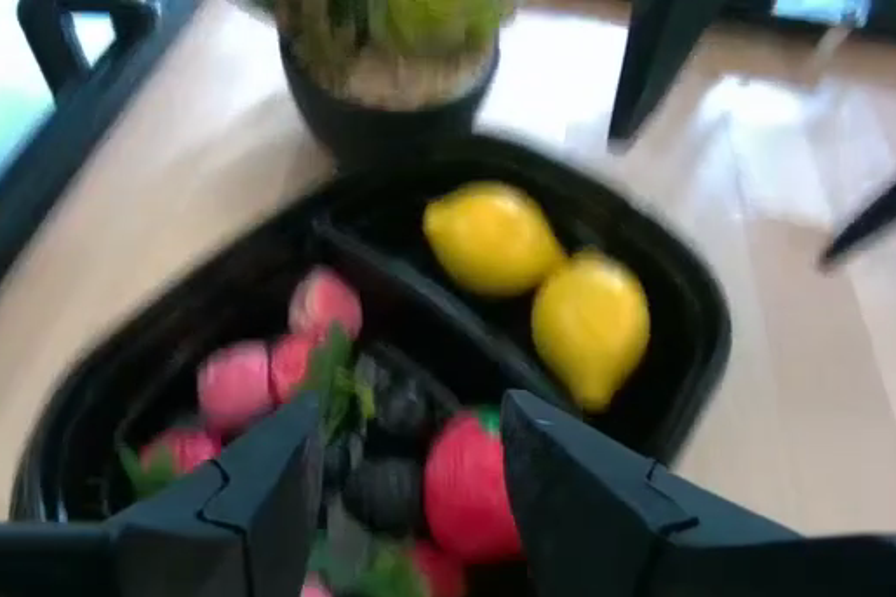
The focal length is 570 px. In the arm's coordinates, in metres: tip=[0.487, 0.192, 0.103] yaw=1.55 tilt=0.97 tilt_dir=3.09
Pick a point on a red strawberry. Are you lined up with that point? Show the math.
Red strawberry: pixel (468, 491)
Spot straight below the gripper: (387, 538)
Gap right in the picture ≈ 0.025 m
Gap up in the picture ≈ 0.011 m
Picture right, in the arm's axes = (cos(yaw), sin(yaw)) = (cos(1.55), sin(1.55)) = (0.021, 1.000)
Picture up, in the arm's axes = (-sin(yaw), cos(yaw)) = (-1.000, 0.021)
Move = gap right × picture right + gap up × picture up = 0.025 × (0.021, 1.000) + 0.011 × (-1.000, 0.021) = (-0.010, 0.025) m
Target = tip + move = (0.487, 0.192) + (-0.010, 0.025) = (0.477, 0.217) m
Length of the move = √((-0.010)² + 0.025²) = 0.027 m
Lined up (within 0.02 m)? 0.027 ≥ 0.02, so no
